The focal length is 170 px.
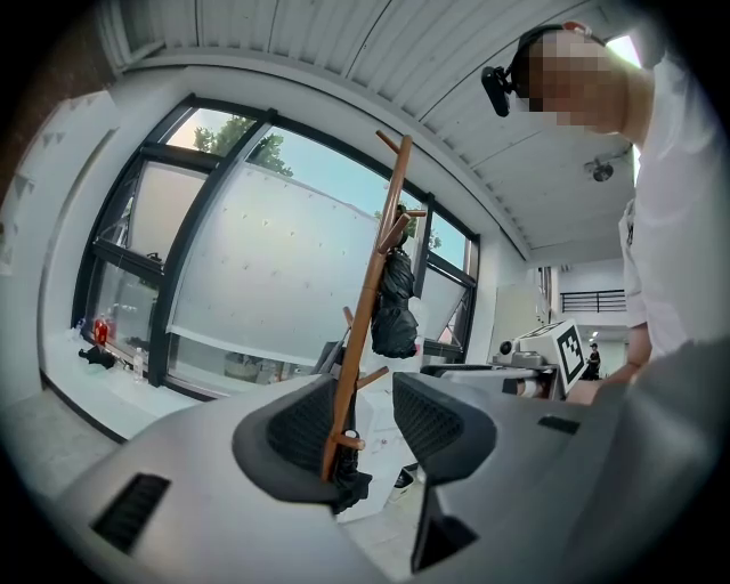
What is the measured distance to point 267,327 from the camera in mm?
1005

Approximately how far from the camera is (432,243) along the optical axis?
5.476ft

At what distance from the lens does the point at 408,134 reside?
110.4 cm

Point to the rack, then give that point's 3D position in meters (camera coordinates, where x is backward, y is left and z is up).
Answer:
(372, 299), at (-0.328, -0.015, -0.016)

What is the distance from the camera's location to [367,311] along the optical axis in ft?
1.061

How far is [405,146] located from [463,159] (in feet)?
4.981

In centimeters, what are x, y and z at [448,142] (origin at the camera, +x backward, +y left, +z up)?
(-119.0, -77.1, 136.7)

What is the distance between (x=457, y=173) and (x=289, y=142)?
153.0 cm

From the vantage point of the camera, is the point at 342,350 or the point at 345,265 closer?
the point at 342,350

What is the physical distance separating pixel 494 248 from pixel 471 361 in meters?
1.331

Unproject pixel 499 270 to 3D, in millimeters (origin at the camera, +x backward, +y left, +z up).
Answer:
(-1640, -1506, 225)

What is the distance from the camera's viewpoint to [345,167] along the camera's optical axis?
1308 millimetres

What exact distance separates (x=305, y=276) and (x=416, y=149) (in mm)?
1410

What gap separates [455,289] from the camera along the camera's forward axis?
71.13 inches

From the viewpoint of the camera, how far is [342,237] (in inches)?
49.16

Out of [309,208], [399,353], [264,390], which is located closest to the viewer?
[264,390]

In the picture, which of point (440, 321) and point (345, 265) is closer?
point (345, 265)

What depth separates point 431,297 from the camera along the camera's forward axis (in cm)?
165.5
